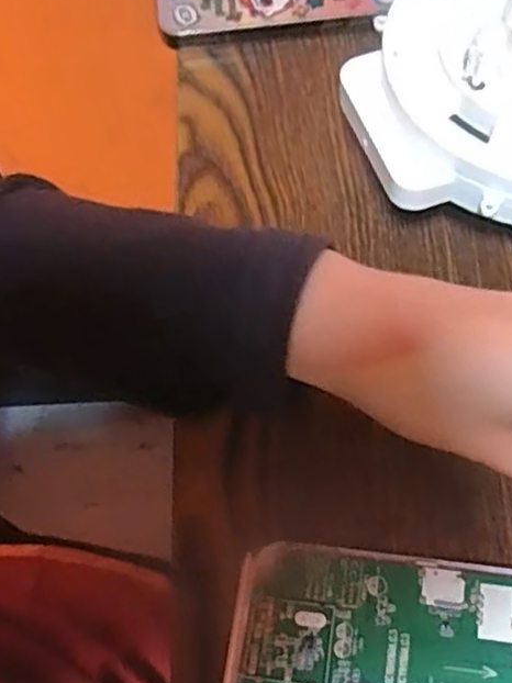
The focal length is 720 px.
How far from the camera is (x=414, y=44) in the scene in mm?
304

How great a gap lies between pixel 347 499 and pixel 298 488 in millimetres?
20

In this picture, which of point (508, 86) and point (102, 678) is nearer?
point (508, 86)

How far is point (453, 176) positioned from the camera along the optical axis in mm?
289

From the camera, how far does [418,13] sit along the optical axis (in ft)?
1.020

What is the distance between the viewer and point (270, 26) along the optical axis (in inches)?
15.48

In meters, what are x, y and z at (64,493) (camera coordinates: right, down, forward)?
(-0.284, 0.233, 1.077)

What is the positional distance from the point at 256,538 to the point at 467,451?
8.5cm

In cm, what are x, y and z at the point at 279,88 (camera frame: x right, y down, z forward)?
(1.3, -11.9, 37.8)

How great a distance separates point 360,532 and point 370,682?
55mm

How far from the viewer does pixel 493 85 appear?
29.4cm

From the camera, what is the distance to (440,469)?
0.272 metres

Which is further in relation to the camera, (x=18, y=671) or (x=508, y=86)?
(x=18, y=671)

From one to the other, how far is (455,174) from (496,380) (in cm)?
10.1

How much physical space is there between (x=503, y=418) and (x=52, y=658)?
0.281 meters

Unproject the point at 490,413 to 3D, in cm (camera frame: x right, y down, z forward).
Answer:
(7.6, 2.4, 22.8)

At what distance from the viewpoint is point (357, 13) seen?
38.9cm

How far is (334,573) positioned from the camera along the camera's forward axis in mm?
251

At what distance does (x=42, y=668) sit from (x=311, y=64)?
342 millimetres

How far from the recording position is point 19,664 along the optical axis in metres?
0.371
